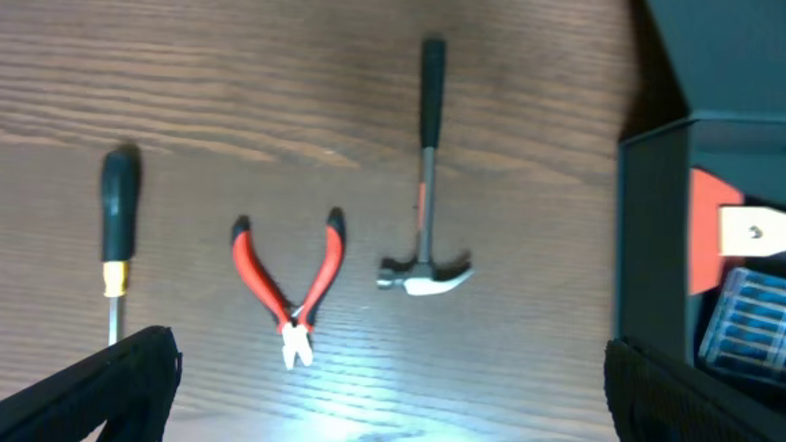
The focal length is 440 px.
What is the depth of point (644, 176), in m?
0.284
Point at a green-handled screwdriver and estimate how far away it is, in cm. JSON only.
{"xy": [121, 170], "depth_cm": 29.9}
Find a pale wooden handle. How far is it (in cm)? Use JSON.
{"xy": [762, 232], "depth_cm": 29.6}
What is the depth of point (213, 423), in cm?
30.6
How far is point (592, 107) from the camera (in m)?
0.322
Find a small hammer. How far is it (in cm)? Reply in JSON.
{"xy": [412, 274], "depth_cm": 30.4}
